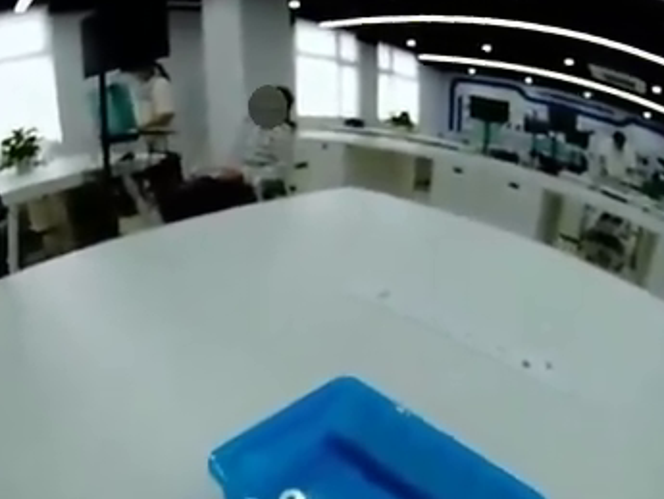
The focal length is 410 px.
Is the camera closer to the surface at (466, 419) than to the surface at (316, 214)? yes
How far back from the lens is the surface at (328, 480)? About 23.8 centimetres.
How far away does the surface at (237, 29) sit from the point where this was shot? About 366.5 centimetres from the camera.
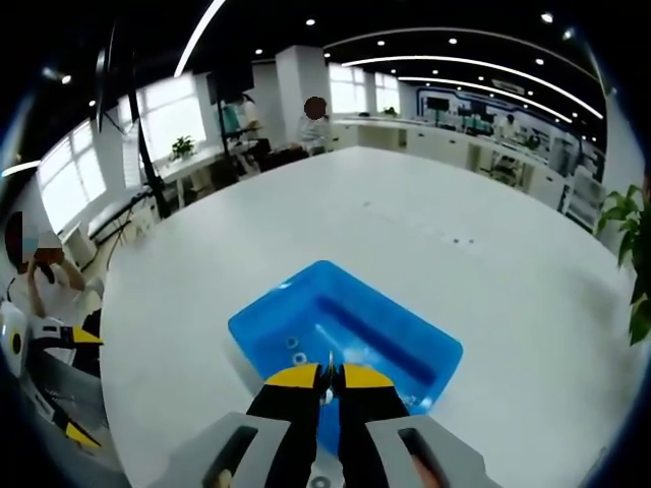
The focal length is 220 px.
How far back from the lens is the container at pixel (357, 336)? About 20.9 centimetres.
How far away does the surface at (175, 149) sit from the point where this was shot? About 208.3 centimetres from the camera.
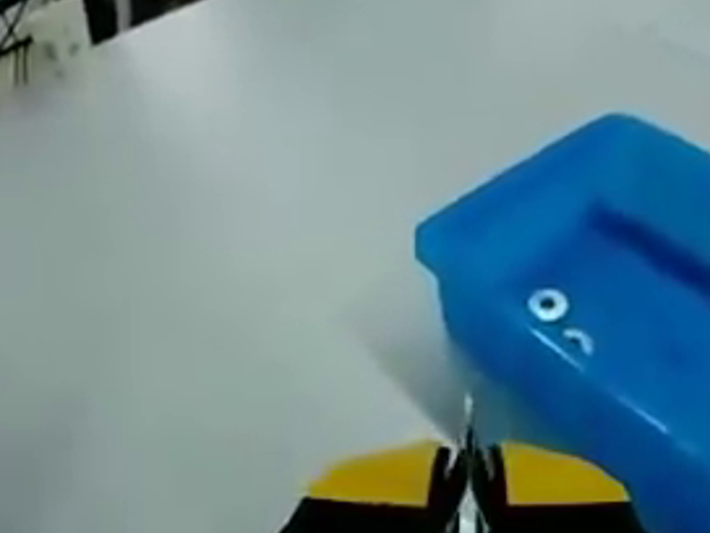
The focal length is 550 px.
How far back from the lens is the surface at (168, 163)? About 35.2 centimetres.
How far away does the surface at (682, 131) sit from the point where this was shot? About 28.2 centimetres from the camera.
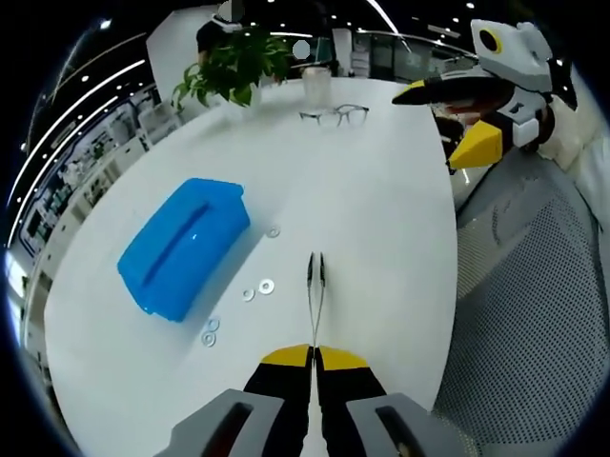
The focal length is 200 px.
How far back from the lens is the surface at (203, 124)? About 62.3 centimetres.
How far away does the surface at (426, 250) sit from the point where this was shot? About 20.2 centimetres from the camera.
